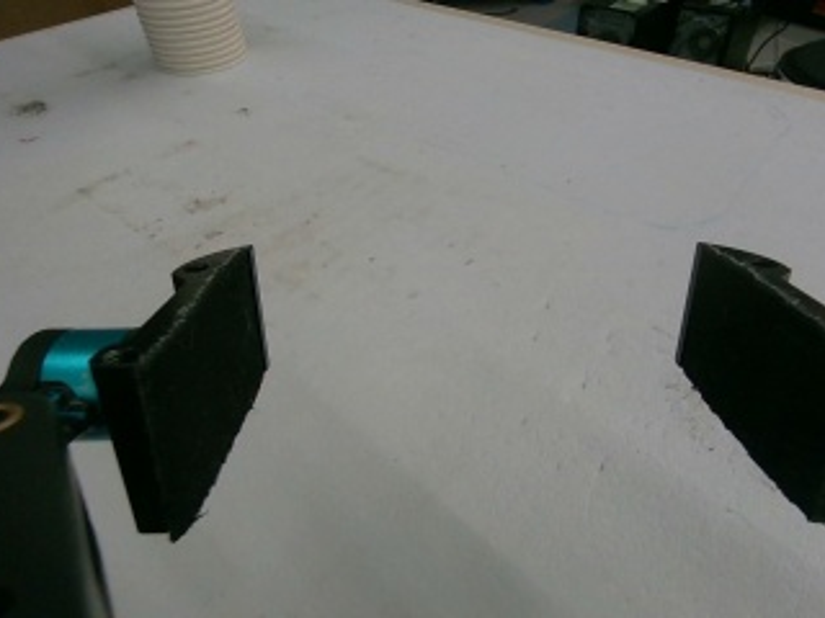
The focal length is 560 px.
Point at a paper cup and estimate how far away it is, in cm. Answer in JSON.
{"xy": [189, 27], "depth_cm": 40.8}
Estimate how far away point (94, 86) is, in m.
0.422
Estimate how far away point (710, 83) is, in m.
0.386
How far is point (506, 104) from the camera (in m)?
0.373
